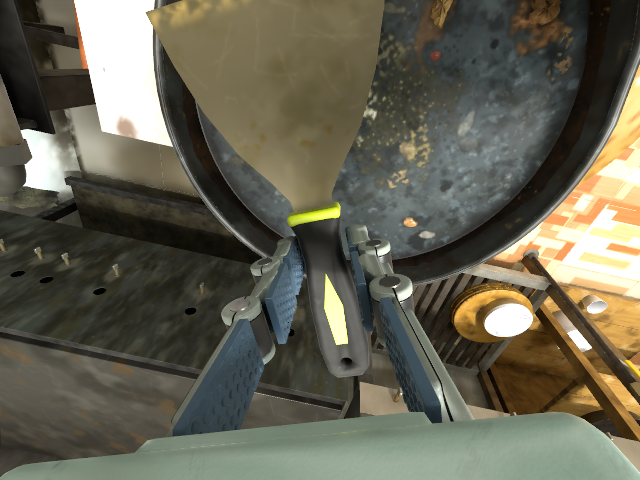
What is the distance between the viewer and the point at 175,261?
81.7 cm

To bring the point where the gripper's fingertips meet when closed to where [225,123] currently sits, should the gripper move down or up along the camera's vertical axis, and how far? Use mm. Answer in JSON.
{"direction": "up", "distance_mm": 77}

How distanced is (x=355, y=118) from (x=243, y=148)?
63 mm

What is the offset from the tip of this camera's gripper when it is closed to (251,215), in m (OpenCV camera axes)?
(-0.072, -0.038, 0.124)

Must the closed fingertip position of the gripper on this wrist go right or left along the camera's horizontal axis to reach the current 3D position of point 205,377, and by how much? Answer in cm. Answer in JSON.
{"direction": "left", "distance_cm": 3.6}

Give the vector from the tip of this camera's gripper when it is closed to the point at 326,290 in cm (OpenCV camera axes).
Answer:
(0.2, 1.8, 0.6)

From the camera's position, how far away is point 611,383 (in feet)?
3.272

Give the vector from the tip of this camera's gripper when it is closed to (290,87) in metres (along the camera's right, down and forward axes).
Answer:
(-0.018, -0.092, -0.020)

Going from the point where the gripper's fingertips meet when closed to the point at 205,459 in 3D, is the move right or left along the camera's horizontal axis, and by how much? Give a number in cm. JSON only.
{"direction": "left", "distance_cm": 1.9}

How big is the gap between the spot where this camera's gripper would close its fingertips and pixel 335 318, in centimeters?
3.9

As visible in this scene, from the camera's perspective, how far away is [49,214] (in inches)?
42.91

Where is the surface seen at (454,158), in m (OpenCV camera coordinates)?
(0.115, -0.070, 0.247)

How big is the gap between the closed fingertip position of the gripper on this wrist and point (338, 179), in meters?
0.121

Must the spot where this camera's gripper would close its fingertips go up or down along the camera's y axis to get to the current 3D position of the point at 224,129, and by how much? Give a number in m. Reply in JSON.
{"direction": "up", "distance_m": 0.074}

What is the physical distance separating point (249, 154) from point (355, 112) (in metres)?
0.062

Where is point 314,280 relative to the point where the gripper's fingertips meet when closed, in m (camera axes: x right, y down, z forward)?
(-0.006, 0.011, 0.004)

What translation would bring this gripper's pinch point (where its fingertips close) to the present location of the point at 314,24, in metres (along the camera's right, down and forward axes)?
(-0.005, -0.117, -0.030)

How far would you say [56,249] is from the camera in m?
0.771

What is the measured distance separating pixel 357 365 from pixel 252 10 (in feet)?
0.689

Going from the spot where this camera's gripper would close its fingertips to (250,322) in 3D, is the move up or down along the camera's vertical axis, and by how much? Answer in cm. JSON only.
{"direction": "down", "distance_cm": 1.9}
